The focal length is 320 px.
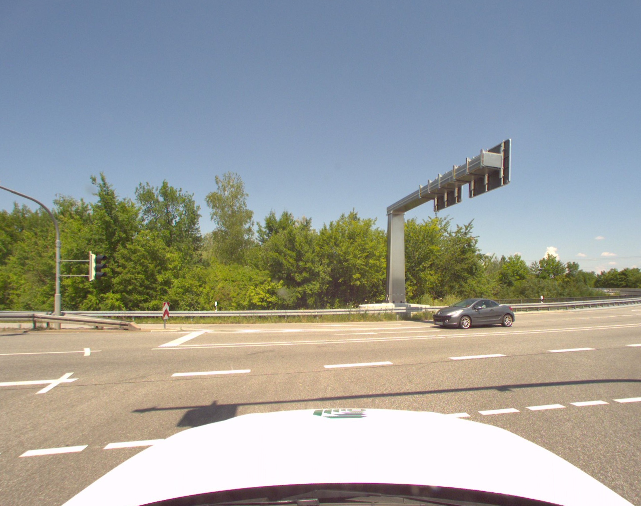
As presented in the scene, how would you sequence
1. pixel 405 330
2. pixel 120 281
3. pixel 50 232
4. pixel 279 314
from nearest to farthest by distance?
pixel 405 330
pixel 279 314
pixel 120 281
pixel 50 232

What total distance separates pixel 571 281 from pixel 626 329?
78548 mm

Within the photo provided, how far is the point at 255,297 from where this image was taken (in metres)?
21.9

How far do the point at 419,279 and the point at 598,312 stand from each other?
1383 cm

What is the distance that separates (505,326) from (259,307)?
49.5 ft

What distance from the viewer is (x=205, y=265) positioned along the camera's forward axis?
93.8 ft

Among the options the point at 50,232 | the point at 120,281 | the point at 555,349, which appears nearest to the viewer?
the point at 555,349

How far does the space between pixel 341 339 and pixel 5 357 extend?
8885 mm

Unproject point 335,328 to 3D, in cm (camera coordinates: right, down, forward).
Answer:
(73, 357, 1516)

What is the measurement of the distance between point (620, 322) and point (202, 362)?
19.9m

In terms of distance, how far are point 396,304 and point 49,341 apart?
18.6 metres

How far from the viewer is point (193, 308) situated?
877 inches

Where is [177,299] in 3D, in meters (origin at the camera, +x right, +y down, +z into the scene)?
(-9.95, 3.28, 23.02)

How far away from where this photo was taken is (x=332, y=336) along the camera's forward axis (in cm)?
1171

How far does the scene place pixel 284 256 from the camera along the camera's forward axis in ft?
74.4

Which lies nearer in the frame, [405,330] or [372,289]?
[405,330]

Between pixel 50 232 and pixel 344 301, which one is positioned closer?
pixel 344 301

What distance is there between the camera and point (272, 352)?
832 cm

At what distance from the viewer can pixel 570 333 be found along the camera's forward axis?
11342 mm

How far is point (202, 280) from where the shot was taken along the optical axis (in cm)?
2390

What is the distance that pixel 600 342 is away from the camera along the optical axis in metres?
9.02

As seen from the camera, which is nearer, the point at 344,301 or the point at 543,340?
the point at 543,340

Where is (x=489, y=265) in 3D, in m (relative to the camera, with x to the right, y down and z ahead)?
(17.30, 1.26, 32.38)
